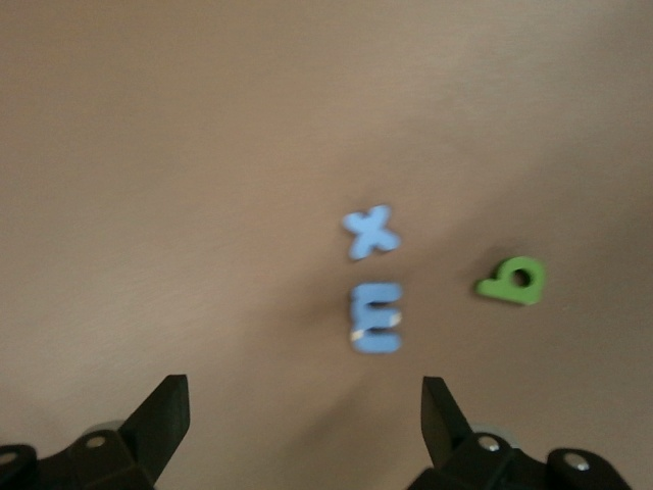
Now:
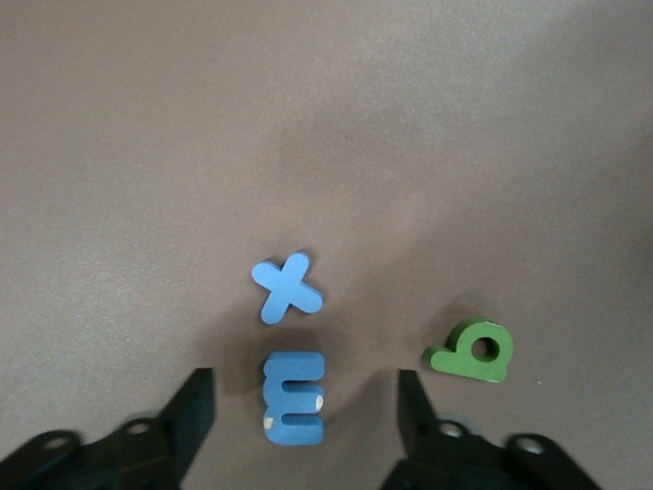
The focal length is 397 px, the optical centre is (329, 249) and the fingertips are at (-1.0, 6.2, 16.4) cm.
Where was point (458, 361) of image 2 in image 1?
[499, 288]
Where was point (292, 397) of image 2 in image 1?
[375, 315]
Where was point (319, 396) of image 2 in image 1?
[396, 314]
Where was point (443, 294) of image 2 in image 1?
[488, 237]
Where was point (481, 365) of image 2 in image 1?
[517, 291]
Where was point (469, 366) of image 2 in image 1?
[508, 292]
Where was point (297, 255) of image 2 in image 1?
[379, 207]
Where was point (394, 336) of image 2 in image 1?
[451, 270]
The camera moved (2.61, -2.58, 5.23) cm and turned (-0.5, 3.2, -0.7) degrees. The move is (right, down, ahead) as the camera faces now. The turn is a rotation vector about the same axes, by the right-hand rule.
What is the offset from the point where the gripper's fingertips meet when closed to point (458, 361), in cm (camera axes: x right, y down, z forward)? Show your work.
Match in image 1: (499, 288)
Lens distortion: small
With the camera's turn undone = (499, 288) rotated by (0.5, -3.2, 0.7) degrees = (473, 286)
Disparity in y = 286 - 361 = -75 px
Pixels from centre = 286 - 249 = 37 px
Depth = (focal length * move down - pixels from centre * move ahead) / disparity = (397 * (-2.58) - 37 * 5.23) / (-75) = (-1024.26 - 193.51) / (-75) = -1217.77 / (-75) = 16.2 cm
Right of the camera = (x - centre x) * depth / focal length = (458 - 329) * 16.2 / 397 = 5.3 cm
Down from the camera = (y - centre y) * depth / focal length = (361 - 249) * 16.2 / 397 = 4.6 cm
From the fingertips = (right, down, depth) - fingertips = (5.3, 4.6, 16.2) - (-1.0, 6.2, 16.4) = (6.3, -1.6, -0.2) cm
Between the fingers? no
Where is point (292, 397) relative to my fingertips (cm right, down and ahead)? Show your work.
Match in image 1: (375, 315)
Lens distortion: small
With the camera's turn undone = (375, 315) rotated by (0.5, -3.2, 0.7) degrees = (352, 312)
Disparity in y = 312 - 397 = -85 px
Pixels from centre = 312 - 249 = 63 px
Depth = (focal length * move down - pixels from centre * move ahead) / disparity = (397 * (-2.58) - 63 * 5.23) / (-85) = (-1024.26 - 329.49) / (-85) = -1353.75 / (-85) = 15.9 cm
Right of the camera = (x - centre x) * depth / focal length = (292 - 329) * 15.9 / 397 = -1.5 cm
Down from the camera = (y - centre y) * depth / focal length = (397 - 249) * 15.9 / 397 = 5.9 cm
From the fingertips = (right, down, depth) - fingertips = (-1.5, 5.9, 15.9) - (-1.0, 6.2, 16.4) = (-0.5, -0.3, -0.5) cm
Between the fingers? yes
